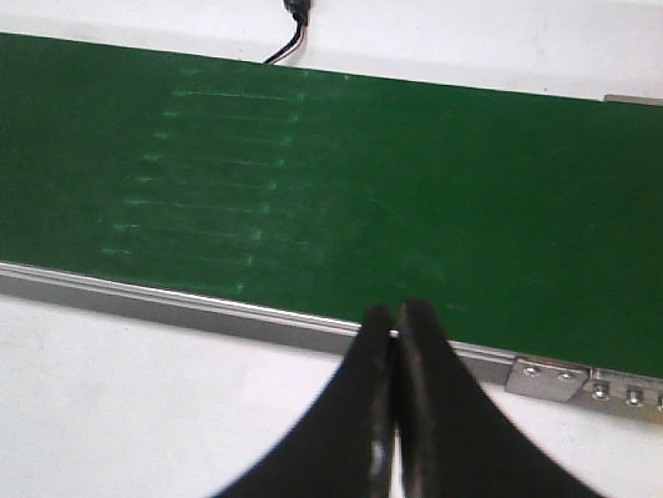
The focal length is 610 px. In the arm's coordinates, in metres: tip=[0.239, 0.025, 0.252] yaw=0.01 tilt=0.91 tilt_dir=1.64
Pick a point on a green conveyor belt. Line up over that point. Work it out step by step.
Green conveyor belt: at (566, 229)
Going straight down, the gripper lands at: (443, 471)
Offset right in the picture ≈ 0.067 m
Offset up in the picture ≈ 0.108 m
Picture right, in the arm's axes = (cos(yaw), sin(yaw)) = (cos(0.01), sin(0.01)) = (1.000, 0.010)
Picture up, in the arm's axes = (-sin(yaw), cos(yaw)) = (-0.010, 1.000)
Move = offset right · picture right + offset up · picture up = 0.067 · (1.000, 0.010) + 0.108 · (-0.010, 1.000) = (0.066, 0.109) m
New position = tip + move = (0.239, 0.025) + (0.066, 0.109) = (0.305, 0.134) m
Length of the move = √(0.066² + 0.109²) = 0.127 m
Lined up before moving (within 0.02 m)? 0.127 ≥ 0.02, so no
